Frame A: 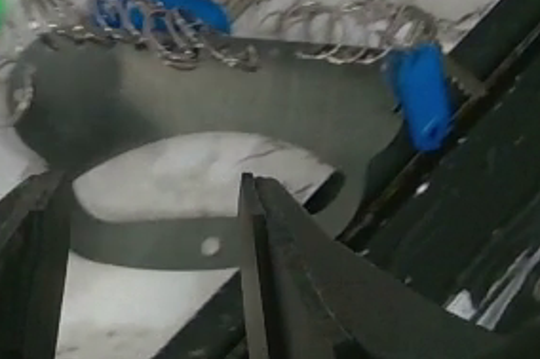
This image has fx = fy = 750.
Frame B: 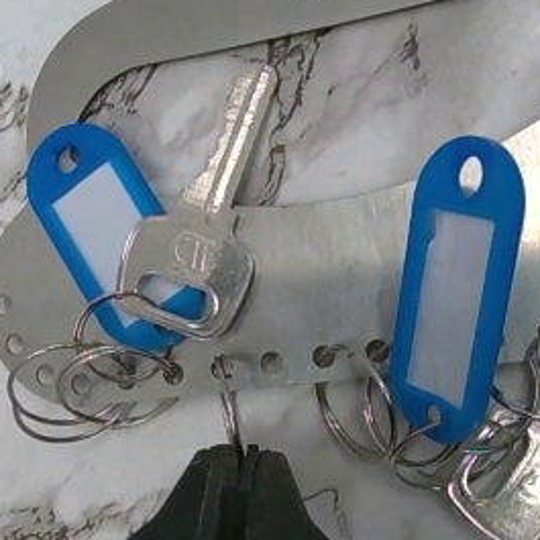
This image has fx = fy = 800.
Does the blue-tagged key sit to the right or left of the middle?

Right

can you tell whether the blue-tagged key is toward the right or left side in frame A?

Right

